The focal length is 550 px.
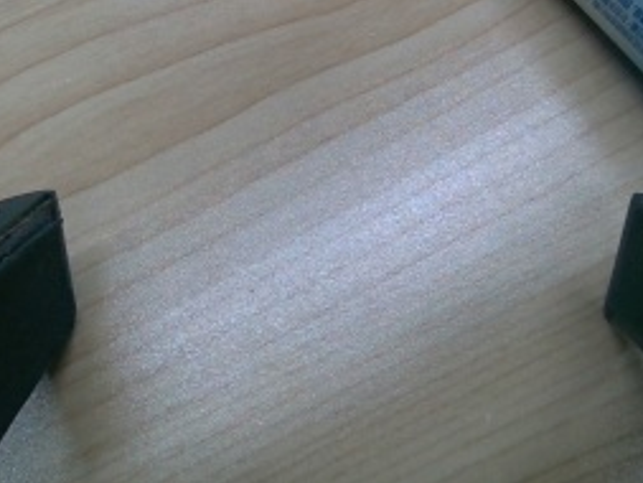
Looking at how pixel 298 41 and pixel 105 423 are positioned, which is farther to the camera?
pixel 298 41

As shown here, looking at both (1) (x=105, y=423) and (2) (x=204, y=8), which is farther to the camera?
(2) (x=204, y=8)

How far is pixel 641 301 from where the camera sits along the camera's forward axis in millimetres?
77

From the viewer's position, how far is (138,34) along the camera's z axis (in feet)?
0.39

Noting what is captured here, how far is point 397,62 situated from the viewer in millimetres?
120

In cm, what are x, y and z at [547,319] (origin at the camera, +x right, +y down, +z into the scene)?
(4.1, 1.4, 10.2)

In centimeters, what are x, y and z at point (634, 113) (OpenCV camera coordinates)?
(6.7, -2.8, 11.9)

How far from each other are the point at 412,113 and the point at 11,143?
8.2 cm

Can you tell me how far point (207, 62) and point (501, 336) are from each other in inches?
3.21

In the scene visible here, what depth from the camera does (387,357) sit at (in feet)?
0.32

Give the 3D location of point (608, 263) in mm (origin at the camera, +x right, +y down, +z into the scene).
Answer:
(55, 4, 107)

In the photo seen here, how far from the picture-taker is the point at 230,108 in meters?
0.11

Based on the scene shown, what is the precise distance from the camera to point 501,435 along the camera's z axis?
9.5 centimetres

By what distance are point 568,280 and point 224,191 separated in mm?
67

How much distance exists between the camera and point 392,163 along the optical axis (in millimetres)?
111

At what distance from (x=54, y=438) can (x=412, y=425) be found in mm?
60

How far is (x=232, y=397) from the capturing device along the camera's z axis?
0.310 ft

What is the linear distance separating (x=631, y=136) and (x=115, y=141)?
0.351ft

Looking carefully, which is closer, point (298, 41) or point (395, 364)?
point (395, 364)

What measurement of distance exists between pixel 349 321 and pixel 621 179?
63 mm

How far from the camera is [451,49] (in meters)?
0.12
